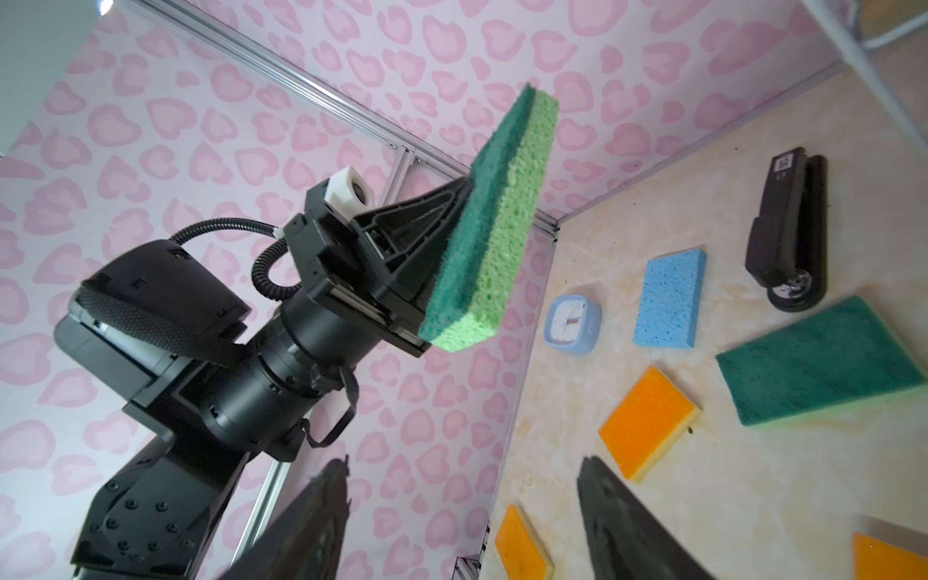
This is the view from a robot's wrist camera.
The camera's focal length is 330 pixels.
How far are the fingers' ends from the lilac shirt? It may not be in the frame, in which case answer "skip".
skip

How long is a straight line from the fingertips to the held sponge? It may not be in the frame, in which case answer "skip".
3.5 inches

